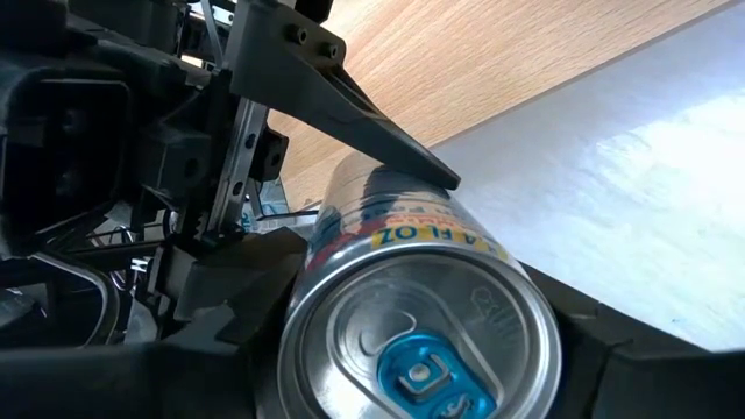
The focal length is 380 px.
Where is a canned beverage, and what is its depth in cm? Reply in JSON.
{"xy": [420, 336], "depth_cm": 6.8}
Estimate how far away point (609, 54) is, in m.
0.177
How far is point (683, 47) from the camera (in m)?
0.271
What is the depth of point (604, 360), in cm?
5.9
